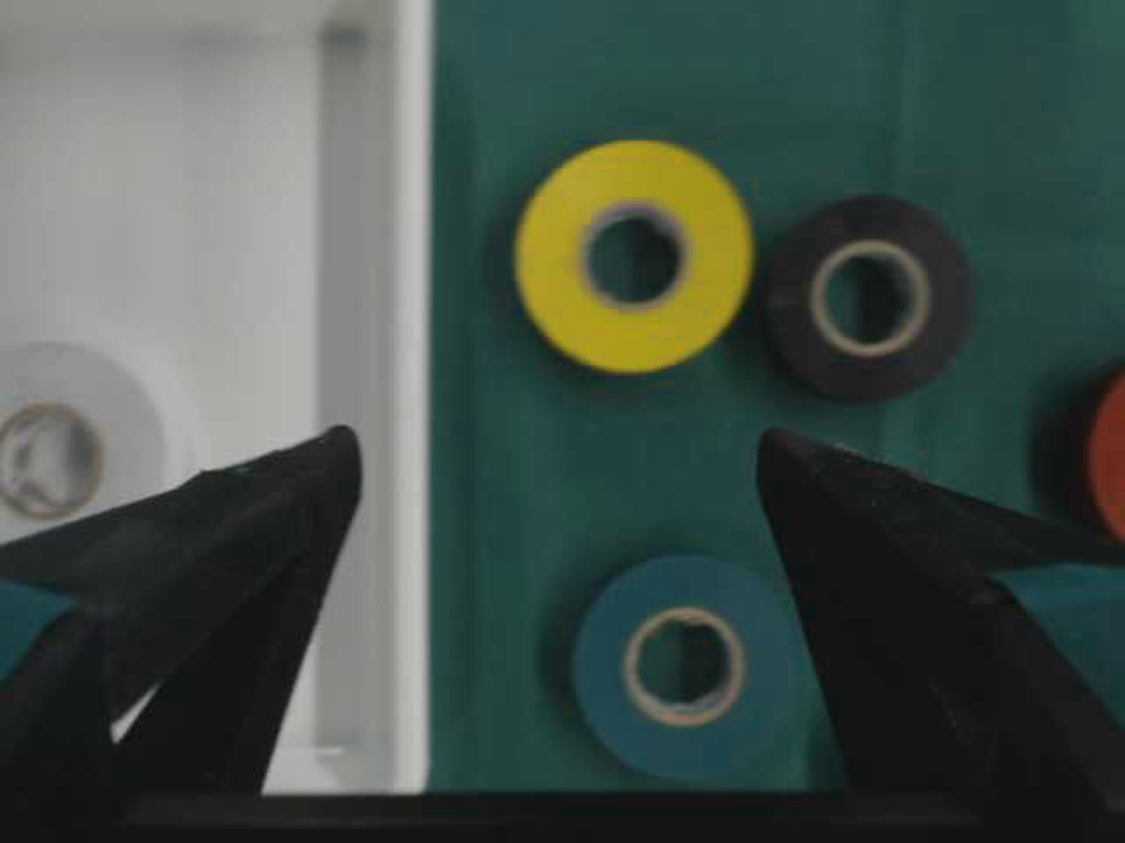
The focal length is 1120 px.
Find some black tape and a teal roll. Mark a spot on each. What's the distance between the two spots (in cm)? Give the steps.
Black tape: pixel (849, 376), depth ≈ 35.8 cm
Teal roll: pixel (700, 738), depth ≈ 35.4 cm
Gap across the image ≈ 12.5 cm
Depth gap = 35.8 - 35.4 = 0.4 cm
Distance = √(gap across the image² + depth gap²) = √(12.5² + 0.4²) = 12.5 cm
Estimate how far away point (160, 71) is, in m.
0.38
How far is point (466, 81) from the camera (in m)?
0.38
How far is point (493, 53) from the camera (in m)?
0.38
